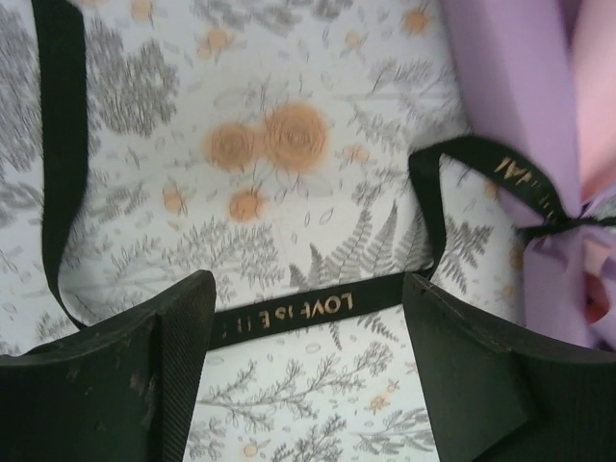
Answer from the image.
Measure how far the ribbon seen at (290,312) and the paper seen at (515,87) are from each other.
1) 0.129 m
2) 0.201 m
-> 2)
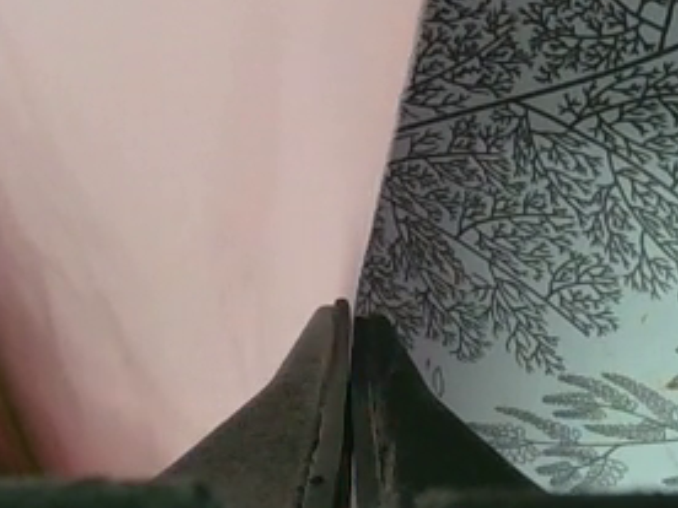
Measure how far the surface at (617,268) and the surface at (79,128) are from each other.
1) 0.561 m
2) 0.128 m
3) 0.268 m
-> 2)
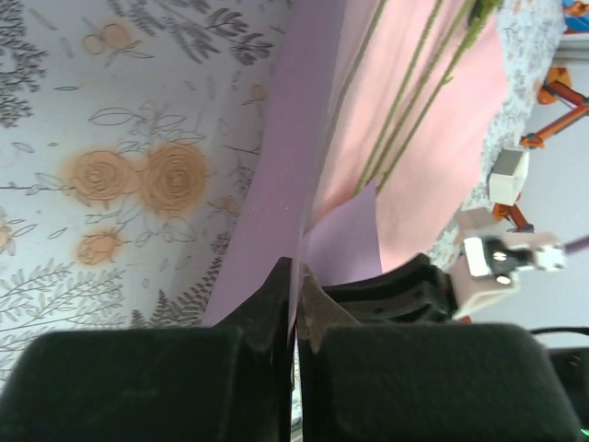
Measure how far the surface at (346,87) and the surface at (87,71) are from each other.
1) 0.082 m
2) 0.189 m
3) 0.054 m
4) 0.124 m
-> 2)
